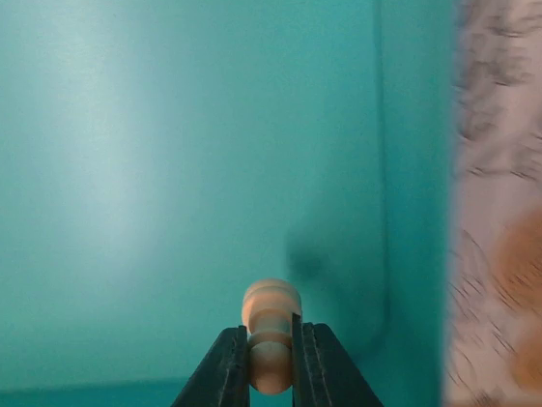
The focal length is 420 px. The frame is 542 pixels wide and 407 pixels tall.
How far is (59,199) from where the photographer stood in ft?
0.410

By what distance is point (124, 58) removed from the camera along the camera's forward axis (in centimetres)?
11.0

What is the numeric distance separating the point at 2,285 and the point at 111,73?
82 millimetres

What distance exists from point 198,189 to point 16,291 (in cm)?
7.4

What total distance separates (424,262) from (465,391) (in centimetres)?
5.7

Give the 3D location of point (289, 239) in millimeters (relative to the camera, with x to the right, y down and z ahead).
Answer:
(6, 11, 128)

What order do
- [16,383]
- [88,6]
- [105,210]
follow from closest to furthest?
[88,6]
[105,210]
[16,383]

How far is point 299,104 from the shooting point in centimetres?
11.4

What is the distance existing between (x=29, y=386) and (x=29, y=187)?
8.0 centimetres

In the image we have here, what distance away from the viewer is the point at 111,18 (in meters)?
0.106

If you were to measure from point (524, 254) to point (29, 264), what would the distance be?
0.158 metres

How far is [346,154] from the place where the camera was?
118mm

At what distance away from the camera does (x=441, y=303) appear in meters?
0.136

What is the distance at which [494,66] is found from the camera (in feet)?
0.358

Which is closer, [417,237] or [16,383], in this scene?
[417,237]

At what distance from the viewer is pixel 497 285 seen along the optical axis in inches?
5.24

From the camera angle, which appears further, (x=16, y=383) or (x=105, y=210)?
(x=16, y=383)

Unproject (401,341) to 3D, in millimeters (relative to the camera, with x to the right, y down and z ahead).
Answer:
(44, 47, 142)

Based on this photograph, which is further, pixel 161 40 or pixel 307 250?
pixel 307 250

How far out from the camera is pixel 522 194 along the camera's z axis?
122mm

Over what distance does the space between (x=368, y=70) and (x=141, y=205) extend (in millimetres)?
76

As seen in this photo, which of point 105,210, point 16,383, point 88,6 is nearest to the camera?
point 88,6

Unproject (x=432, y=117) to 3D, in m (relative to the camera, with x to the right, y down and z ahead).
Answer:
(0.044, -0.024, 0.114)
